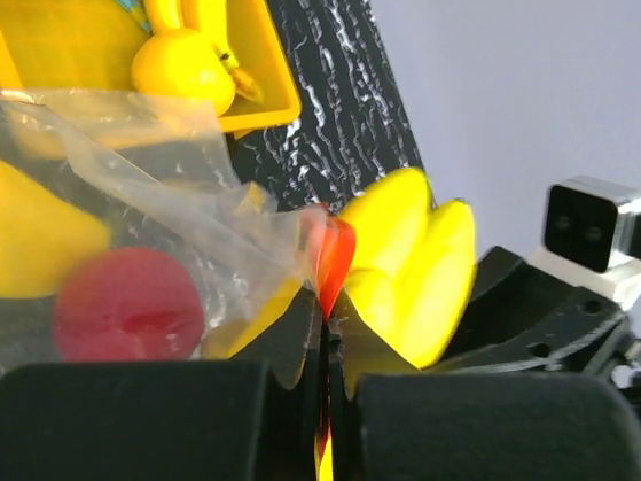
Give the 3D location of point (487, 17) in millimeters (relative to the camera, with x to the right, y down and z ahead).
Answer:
(245, -325, 639)

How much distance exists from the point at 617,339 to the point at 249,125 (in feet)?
1.028

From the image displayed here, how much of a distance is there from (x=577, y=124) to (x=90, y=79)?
23.60 inches

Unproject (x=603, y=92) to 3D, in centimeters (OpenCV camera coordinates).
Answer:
(37.8, -19.7, 57.9)

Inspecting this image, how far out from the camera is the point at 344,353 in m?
0.090

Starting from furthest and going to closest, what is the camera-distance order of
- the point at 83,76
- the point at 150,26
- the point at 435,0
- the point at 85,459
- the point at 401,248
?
the point at 435,0 > the point at 150,26 > the point at 83,76 > the point at 401,248 > the point at 85,459

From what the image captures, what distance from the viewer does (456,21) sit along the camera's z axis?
2.192ft

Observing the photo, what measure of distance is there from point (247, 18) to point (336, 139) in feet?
0.612

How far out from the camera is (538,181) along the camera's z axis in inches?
26.21

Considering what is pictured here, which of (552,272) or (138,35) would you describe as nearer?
(552,272)

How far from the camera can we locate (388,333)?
155mm

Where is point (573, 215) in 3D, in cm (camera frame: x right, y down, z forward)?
(13.6, -1.4, 23.4)

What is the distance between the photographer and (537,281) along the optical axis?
0.765 ft

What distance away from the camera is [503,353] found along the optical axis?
0.624ft

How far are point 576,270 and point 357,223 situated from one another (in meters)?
0.147

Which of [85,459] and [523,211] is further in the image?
[523,211]

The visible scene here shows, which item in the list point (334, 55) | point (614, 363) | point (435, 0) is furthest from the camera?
point (435, 0)

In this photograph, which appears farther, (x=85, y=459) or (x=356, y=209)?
(x=356, y=209)

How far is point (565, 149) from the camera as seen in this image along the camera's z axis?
628mm

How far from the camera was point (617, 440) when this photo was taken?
3.2 centimetres

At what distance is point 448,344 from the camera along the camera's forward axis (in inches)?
8.36

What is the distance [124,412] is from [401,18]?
796 millimetres
